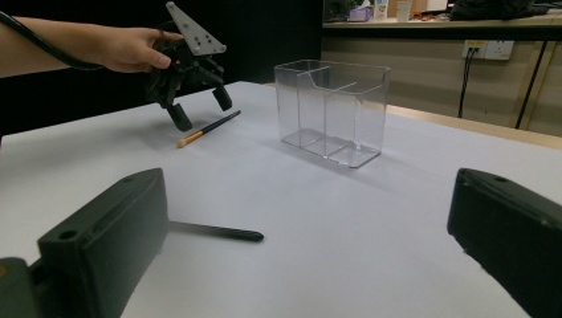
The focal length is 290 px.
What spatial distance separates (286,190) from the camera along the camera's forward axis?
292mm

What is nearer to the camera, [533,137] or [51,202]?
[51,202]

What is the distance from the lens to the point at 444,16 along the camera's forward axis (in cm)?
136.6

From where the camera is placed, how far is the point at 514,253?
6.6cm

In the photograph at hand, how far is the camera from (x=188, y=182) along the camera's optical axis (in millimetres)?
318

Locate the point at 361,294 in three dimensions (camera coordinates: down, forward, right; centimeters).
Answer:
(8.6, 18.0, 5.1)

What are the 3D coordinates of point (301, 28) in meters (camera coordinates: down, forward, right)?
(-0.605, 1.337, 0.098)

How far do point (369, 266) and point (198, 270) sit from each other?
0.396 feet

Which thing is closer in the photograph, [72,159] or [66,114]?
[72,159]

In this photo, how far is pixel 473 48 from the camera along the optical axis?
4.104ft

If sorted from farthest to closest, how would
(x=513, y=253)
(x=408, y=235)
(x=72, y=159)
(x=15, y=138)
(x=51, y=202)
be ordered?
1. (x=15, y=138)
2. (x=72, y=159)
3. (x=51, y=202)
4. (x=408, y=235)
5. (x=513, y=253)

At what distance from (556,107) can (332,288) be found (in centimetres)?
149.8

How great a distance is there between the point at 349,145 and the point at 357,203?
0.238ft

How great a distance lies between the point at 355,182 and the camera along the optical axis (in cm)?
29.6

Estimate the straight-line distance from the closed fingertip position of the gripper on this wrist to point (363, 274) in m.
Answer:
0.118

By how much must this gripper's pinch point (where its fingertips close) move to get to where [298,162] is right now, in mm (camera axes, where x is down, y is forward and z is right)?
(-2, 231, 13)

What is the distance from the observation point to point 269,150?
14.81 inches

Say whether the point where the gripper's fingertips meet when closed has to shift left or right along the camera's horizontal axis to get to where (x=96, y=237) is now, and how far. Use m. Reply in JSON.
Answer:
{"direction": "left", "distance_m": 0.045}

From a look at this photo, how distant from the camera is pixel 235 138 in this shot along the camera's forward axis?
42.0 centimetres

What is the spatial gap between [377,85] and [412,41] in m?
1.339

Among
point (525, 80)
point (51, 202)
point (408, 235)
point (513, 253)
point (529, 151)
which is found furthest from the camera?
point (525, 80)

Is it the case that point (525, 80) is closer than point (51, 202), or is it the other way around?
point (51, 202)

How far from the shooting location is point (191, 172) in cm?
33.6

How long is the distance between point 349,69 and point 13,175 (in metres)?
0.434

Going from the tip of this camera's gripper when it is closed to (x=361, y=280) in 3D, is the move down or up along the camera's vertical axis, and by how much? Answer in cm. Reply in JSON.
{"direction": "down", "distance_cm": 7.4}

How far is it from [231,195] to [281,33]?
1.132 metres

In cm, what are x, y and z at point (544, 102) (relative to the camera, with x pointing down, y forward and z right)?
(-23.2, 118.9, 109.4)
